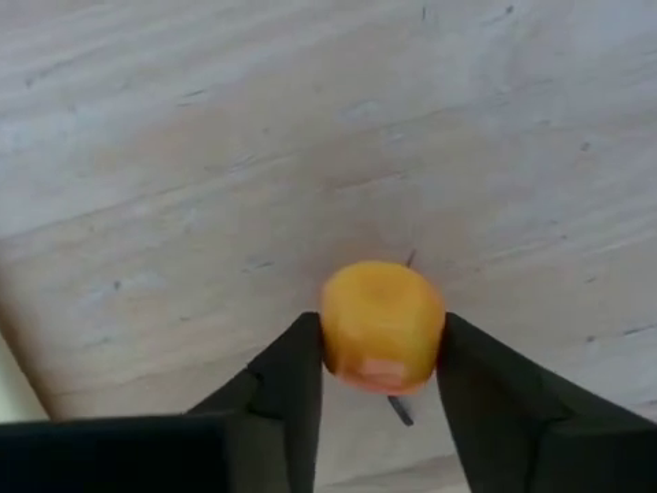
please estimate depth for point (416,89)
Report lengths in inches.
4in
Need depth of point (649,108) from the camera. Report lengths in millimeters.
107mm
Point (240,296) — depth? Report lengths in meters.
0.12m
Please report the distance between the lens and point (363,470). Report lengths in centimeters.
13cm
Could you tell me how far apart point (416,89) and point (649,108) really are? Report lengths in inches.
2in
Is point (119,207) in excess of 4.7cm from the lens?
yes
